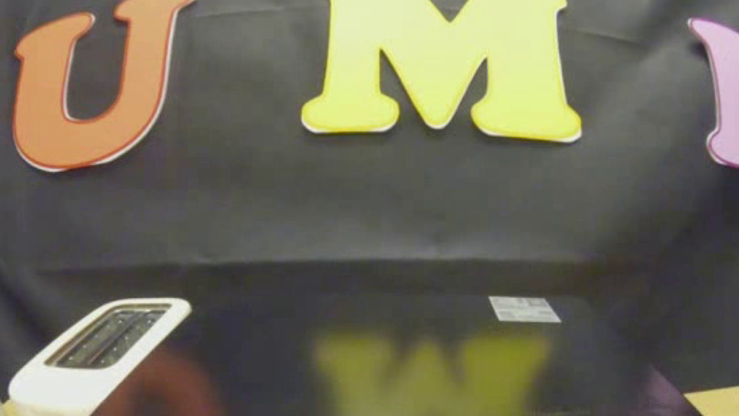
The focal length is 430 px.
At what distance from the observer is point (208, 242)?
524mm

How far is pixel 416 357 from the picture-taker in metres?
0.23

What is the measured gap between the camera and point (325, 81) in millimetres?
524

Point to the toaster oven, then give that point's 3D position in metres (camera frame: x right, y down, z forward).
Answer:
(401, 413), at (0.014, 0.107, 0.176)

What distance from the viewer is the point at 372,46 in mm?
523

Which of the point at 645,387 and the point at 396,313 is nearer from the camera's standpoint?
the point at 645,387

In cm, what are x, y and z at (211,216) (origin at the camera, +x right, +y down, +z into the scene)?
(-19.9, 0.4, 52.5)

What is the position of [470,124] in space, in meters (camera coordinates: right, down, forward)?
(0.122, -0.125, 0.526)

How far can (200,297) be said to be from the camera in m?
0.52

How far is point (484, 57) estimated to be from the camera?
52.4 centimetres

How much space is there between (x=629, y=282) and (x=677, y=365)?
0.729 feet

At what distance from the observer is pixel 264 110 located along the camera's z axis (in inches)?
20.57

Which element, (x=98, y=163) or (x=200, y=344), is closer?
(x=200, y=344)

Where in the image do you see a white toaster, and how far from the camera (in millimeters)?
(93, 367), 275 millimeters

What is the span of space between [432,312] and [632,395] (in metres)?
0.16

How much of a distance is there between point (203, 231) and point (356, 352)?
35.4 cm

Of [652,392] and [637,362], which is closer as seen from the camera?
[652,392]

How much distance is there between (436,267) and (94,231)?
1.537ft

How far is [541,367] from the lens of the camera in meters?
0.22
